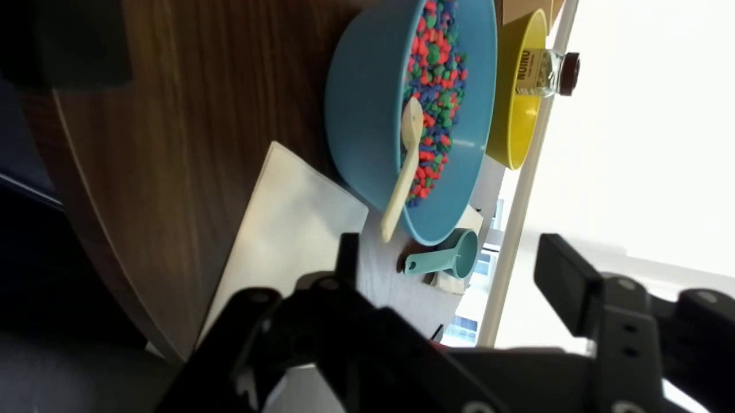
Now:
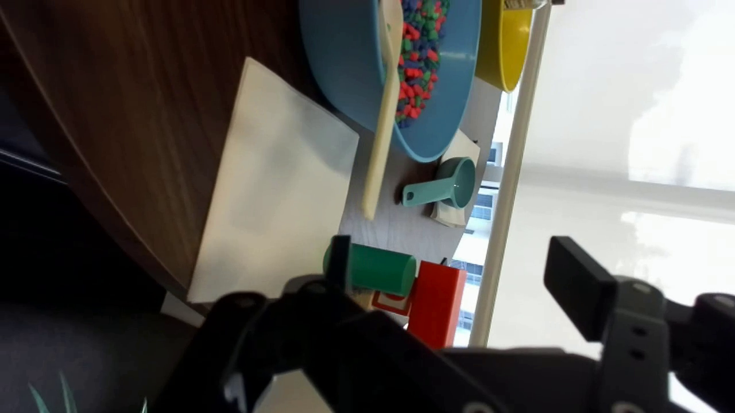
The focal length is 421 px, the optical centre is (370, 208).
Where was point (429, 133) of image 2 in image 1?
[436, 212]
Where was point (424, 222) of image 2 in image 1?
[424, 289]
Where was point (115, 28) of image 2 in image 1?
[158, 120]
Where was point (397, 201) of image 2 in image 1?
[399, 269]
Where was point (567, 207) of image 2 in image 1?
hidden
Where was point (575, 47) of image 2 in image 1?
[579, 123]
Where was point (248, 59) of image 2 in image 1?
[273, 143]
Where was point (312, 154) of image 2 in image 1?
[322, 228]
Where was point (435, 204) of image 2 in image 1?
[436, 273]
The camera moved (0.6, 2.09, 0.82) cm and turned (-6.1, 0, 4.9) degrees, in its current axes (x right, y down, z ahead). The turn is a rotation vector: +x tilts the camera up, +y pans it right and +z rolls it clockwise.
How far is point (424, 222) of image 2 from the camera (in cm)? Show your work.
In image 1: (424, 289)
Lens distortion: small
Corrected for the turn = (424, 289) rotated by (6.1, 0, -4.9) degrees = (428, 239)
Parallax in y = 239 − 222 = 17 px
Pixels from centre = 239 − 208 = 31 px
Depth = (focal length × move down − pixels from centre × move ahead) ÷ parallax = (421 × 2.09 − 31 × 0.82) ÷ 17 = (879.89 − 25.42) ÷ 17 = 854.47 ÷ 17 = 50.3 cm
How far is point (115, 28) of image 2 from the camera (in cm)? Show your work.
In image 1: (158, 120)
Lens distortion: small
Corrected for the turn = (158, 120) rotated by (6.1, 0, -4.9) degrees = (144, 91)
Parallax in y = 91 − 28 = 63 px
Pixels from centre = 91 − 208 = -117 px
Depth = (focal length × move down − pixels from centre × move ahead) ÷ parallax = (421 × 2.09 − (-117) × 0.82) ÷ 63 = (879.89 − (-95.94)) ÷ 63 = 975.83 ÷ 63 = 15.5 cm
